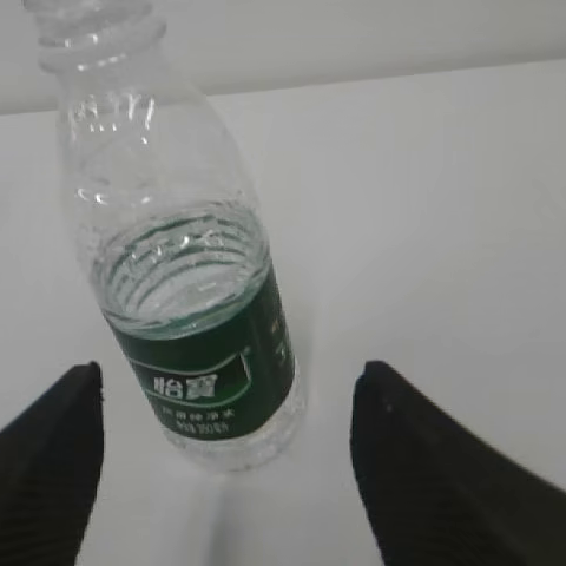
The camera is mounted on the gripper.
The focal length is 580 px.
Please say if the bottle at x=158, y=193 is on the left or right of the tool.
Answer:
Looks like left.
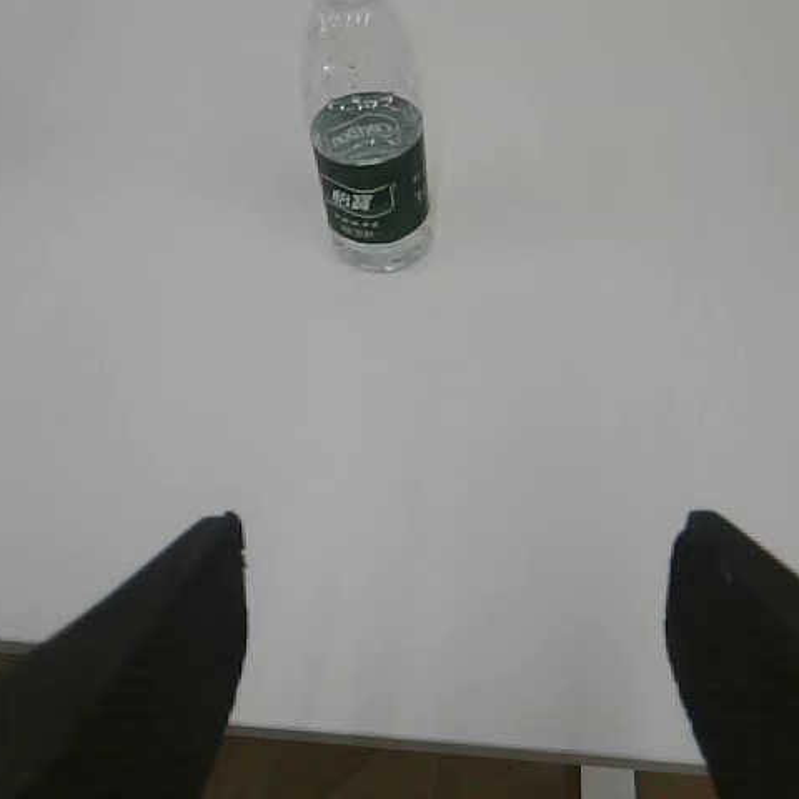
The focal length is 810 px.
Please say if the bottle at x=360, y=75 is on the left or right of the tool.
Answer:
Looks like left.
